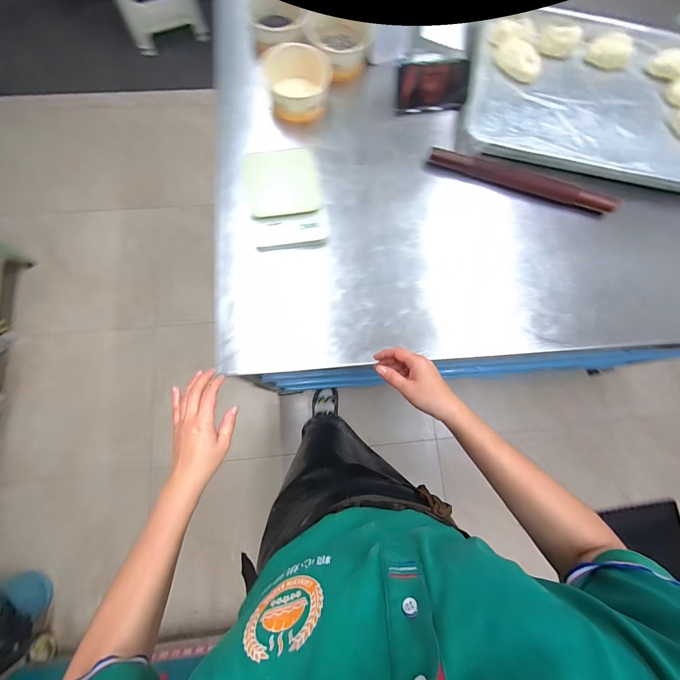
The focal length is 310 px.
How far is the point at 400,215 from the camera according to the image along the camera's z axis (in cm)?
65.8

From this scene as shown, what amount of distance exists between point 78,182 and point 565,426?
267.5cm

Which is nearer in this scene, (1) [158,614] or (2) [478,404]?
(1) [158,614]

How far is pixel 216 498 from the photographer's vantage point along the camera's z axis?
122.7 cm

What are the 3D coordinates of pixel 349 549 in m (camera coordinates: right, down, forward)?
(0.008, 0.172, 0.260)

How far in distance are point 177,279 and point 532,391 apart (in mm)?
1734

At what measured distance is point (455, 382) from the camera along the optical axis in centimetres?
145.7

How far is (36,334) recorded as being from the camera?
138.9 cm

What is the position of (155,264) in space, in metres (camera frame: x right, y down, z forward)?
(-0.875, -0.358, 1.484)

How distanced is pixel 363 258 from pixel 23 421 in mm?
1629

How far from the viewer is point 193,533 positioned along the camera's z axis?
115.5 cm

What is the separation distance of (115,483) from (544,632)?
5.220ft

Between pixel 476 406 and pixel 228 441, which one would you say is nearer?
pixel 228 441

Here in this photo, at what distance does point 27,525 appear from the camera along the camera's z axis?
1.305m

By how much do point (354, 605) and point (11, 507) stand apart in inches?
71.77

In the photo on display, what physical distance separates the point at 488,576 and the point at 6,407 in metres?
1.877

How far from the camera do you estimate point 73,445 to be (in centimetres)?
137.8

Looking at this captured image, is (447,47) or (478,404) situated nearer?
(447,47)

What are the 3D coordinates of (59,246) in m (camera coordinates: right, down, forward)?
(-1.320, -0.441, 1.472)

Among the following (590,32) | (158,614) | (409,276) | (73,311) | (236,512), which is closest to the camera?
(158,614)

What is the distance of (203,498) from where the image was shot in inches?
47.66

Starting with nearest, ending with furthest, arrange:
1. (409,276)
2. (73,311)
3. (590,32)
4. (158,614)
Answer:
(158,614)
(409,276)
(590,32)
(73,311)

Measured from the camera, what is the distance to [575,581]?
0.296 metres
